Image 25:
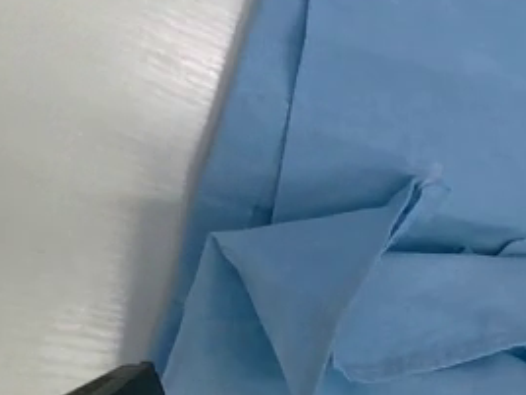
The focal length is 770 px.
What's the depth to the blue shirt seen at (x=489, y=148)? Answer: Maybe 30.2 cm.
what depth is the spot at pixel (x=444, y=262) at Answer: The camera is 27.9 cm from the spot at pixel (x=444, y=262).
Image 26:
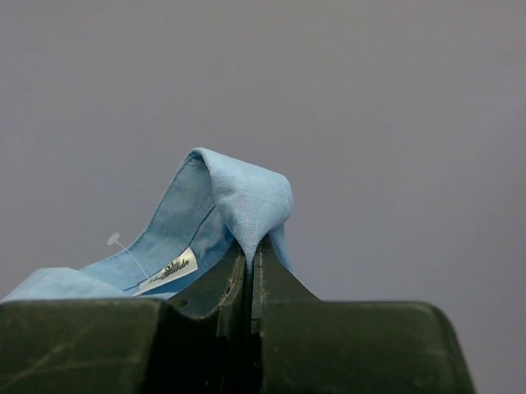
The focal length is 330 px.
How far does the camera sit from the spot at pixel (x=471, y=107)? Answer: Depth: 47.2 cm.
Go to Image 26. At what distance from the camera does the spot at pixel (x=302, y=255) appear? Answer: Approximately 50.2 cm.
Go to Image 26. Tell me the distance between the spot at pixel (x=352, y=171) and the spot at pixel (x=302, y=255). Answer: Somewhere around 14.8 cm.
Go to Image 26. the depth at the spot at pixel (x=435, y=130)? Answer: 47.5 cm or so.
